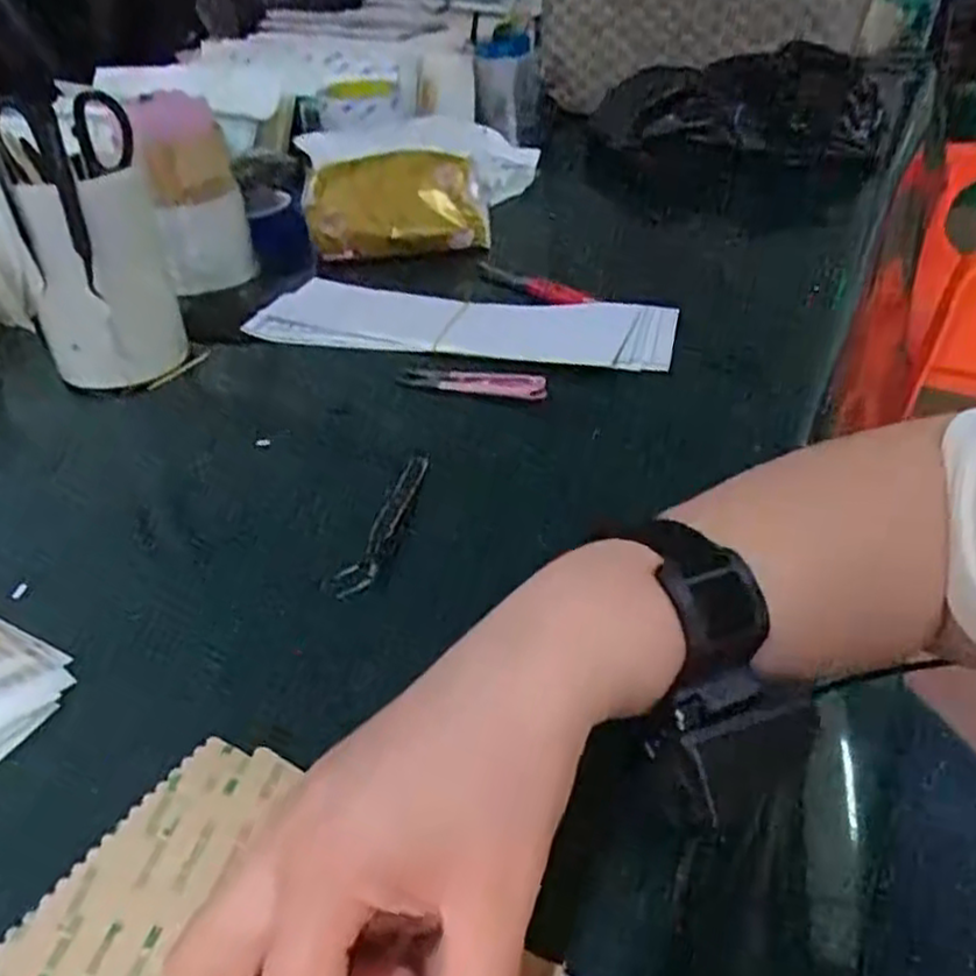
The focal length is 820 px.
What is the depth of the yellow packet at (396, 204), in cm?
74.2
